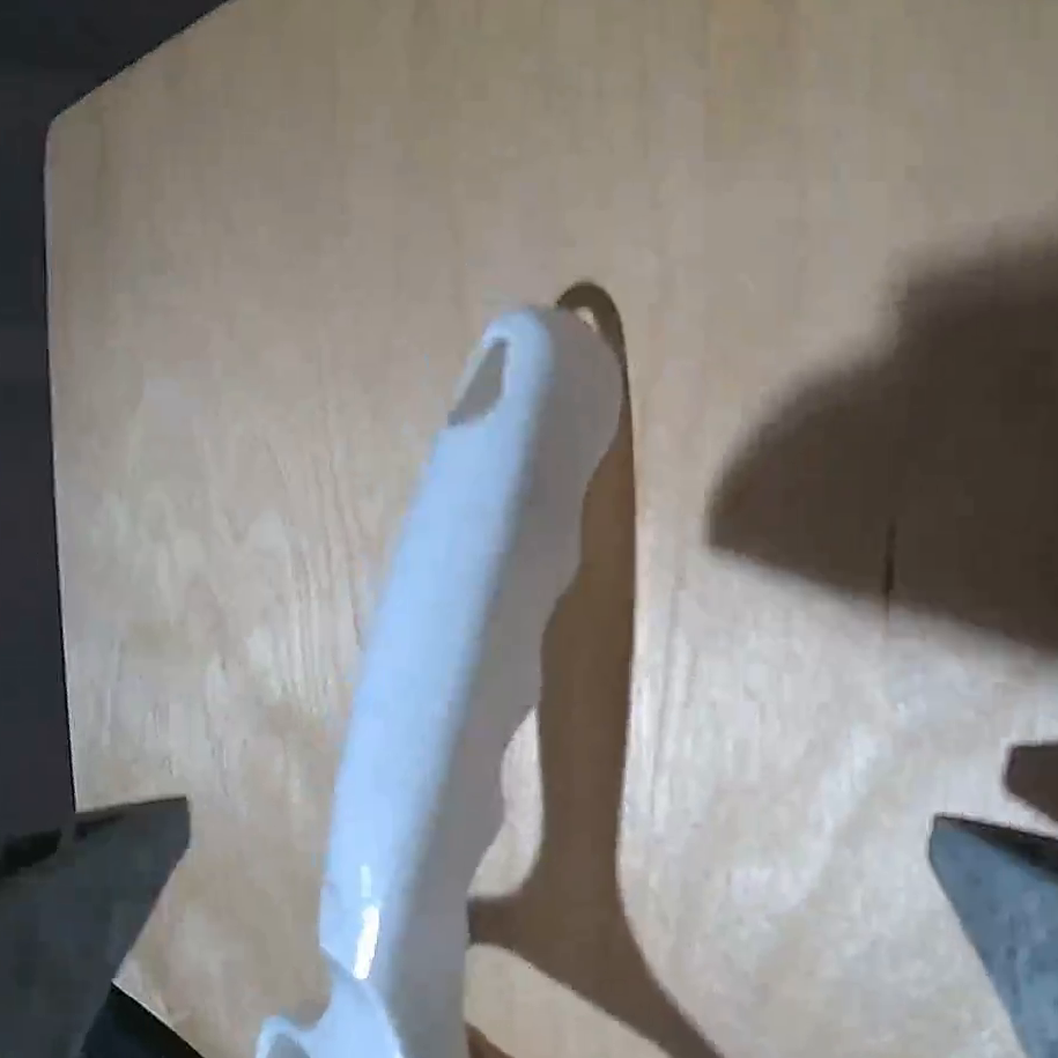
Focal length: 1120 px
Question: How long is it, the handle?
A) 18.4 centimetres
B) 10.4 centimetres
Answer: B

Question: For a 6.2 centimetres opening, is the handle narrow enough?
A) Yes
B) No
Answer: A

